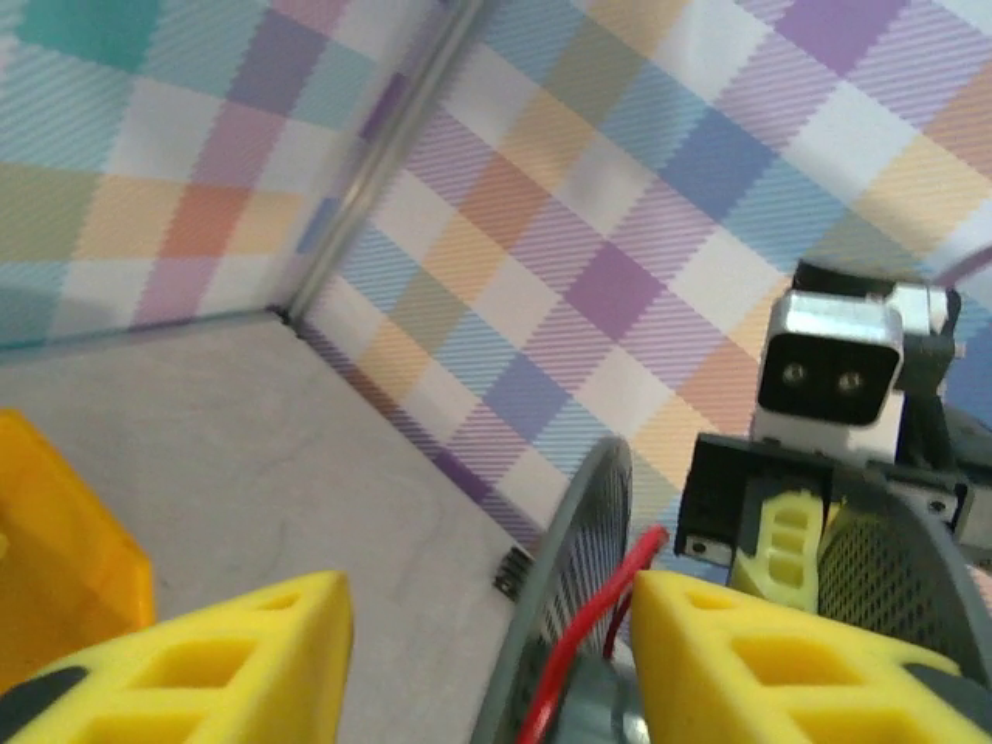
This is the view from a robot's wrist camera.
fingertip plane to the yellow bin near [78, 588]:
21.2 cm
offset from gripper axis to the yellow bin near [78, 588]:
Left 25.5 cm, down 21.3 cm
